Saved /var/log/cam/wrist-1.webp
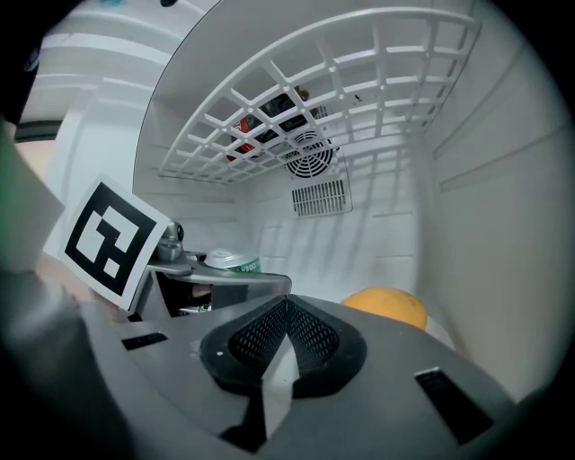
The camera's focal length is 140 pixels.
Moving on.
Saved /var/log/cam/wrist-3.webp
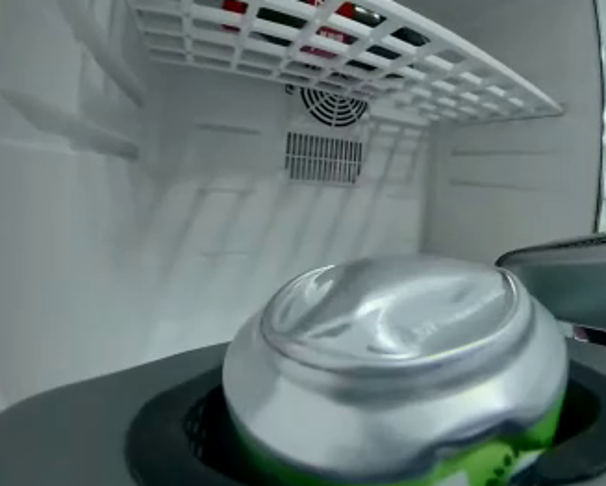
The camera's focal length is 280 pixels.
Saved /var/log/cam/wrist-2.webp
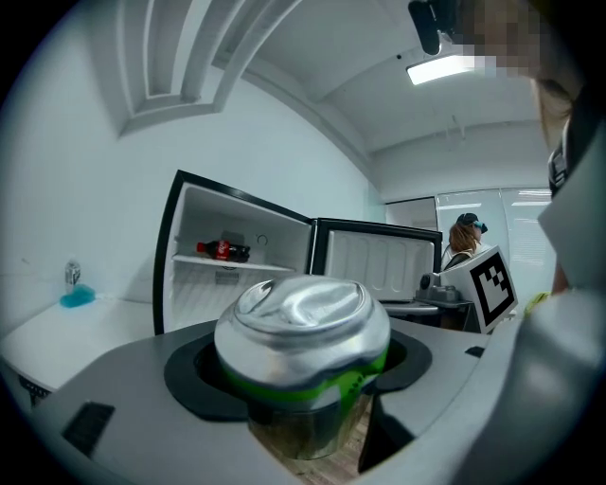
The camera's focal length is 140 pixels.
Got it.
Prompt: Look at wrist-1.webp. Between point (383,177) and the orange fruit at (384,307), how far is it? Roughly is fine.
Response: Measured point to point, the orange fruit at (384,307) and point (383,177) are 7 inches apart.

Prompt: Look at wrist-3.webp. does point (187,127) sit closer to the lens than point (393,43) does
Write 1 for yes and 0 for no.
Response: 0

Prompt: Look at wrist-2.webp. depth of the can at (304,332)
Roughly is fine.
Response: The camera sees the can at (304,332) at a depth of 3 inches.

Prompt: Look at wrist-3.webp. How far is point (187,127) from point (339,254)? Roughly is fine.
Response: The 3D distance between point (187,127) and point (339,254) comes to 8 inches.

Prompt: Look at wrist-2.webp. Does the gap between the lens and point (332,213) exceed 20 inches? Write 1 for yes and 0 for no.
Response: 1

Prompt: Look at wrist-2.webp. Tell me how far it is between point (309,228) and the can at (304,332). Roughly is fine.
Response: The straight-line distance between point (309,228) and the can at (304,332) is 16 inches.

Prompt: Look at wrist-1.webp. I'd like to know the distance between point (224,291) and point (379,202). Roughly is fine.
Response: A straight line from point (224,291) to point (379,202) would be 8 inches long.

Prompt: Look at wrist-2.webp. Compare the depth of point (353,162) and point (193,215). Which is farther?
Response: Checking point (353,162) against point (193,215), the farther from the camera turns out to be point (353,162).

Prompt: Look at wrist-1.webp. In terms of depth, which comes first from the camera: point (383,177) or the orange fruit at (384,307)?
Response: Between point (383,177) and the orange fruit at (384,307), the one more in the foreground is the orange fruit at (384,307).

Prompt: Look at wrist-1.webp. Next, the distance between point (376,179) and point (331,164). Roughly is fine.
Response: In the real scene, point (376,179) and point (331,164) are separated by 3 inches, point to point.

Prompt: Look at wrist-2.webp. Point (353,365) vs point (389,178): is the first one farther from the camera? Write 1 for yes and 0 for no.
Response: 0

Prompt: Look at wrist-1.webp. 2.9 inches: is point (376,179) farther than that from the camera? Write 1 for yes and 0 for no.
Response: 1

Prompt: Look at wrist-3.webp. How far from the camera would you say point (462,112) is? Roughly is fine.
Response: The image puts point (462,112) at a depth of 10 inches.

